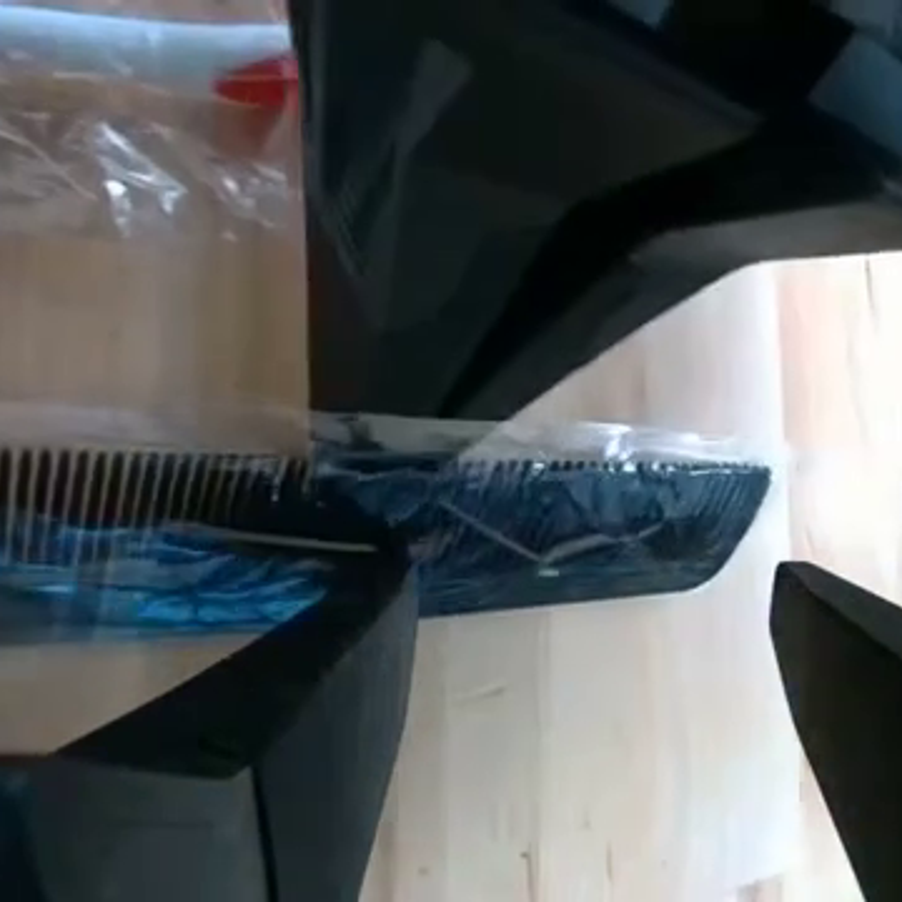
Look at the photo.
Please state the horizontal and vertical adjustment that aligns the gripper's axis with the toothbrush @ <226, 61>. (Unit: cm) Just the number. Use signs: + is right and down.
-5, -7
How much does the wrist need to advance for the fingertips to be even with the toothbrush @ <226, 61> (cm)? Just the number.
3
